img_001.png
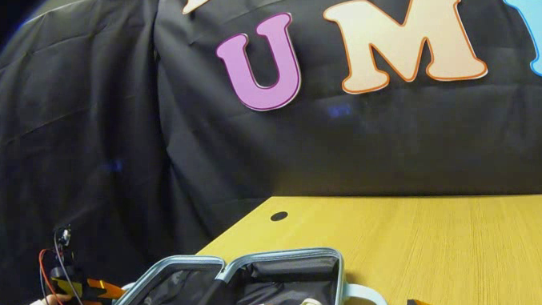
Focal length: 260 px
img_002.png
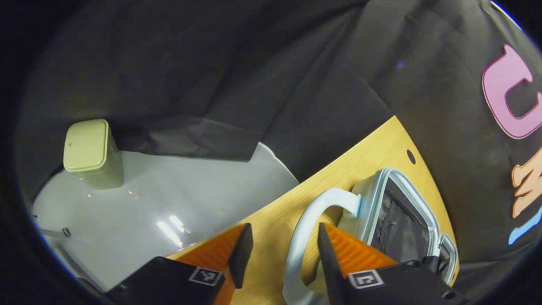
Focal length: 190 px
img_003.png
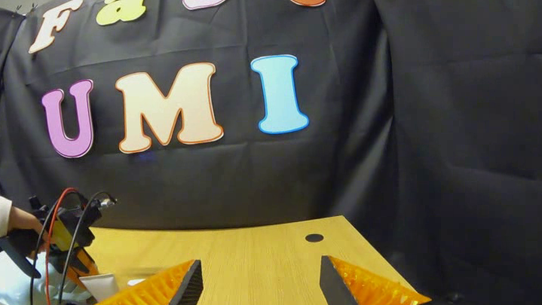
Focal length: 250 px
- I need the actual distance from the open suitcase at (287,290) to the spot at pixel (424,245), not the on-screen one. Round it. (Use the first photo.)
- 30 cm
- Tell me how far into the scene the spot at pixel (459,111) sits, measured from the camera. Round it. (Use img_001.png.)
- 50 cm
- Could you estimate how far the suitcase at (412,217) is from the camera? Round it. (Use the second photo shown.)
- 20 cm
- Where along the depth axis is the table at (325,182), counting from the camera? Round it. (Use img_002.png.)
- 21 cm
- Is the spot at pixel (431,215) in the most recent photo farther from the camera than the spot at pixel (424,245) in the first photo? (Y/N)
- Y
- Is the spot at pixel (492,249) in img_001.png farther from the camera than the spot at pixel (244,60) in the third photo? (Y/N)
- N
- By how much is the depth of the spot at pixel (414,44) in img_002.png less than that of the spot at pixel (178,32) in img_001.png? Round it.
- 65 cm
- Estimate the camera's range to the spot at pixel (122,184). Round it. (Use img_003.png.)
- 76 cm
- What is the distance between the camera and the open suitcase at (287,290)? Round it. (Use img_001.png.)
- 42 cm
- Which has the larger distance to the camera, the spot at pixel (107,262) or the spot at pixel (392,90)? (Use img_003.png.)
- the spot at pixel (392,90)
